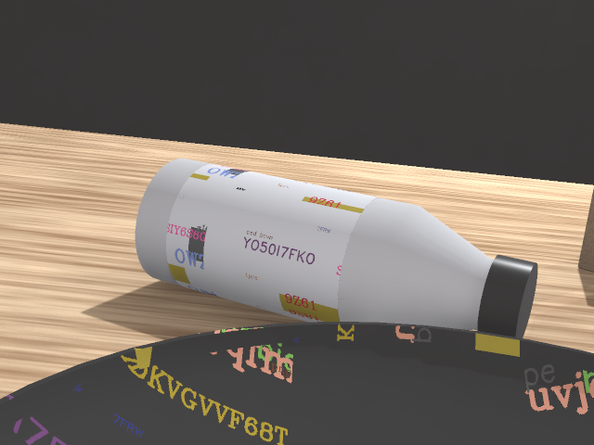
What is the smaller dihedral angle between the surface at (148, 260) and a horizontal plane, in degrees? 63 degrees
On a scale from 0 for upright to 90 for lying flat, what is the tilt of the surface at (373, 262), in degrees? 22 degrees
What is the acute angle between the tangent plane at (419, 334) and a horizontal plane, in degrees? 61 degrees
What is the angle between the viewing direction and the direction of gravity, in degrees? 75 degrees
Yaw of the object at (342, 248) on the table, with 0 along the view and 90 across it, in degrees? 65 degrees
